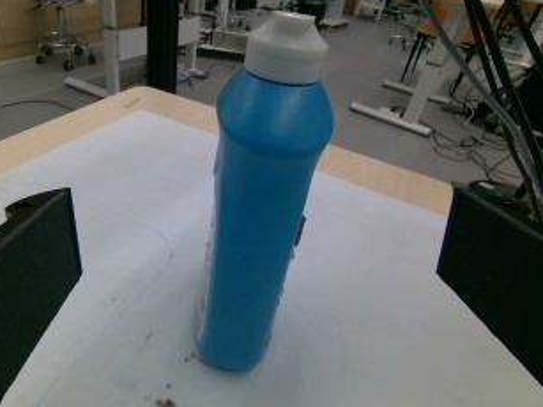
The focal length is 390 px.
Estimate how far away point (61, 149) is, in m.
0.423
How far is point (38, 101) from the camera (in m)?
2.025
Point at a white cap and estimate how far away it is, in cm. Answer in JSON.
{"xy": [285, 48], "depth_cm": 14.4}
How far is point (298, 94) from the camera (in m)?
0.148
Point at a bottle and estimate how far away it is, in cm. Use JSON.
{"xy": [275, 117], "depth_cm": 14.6}
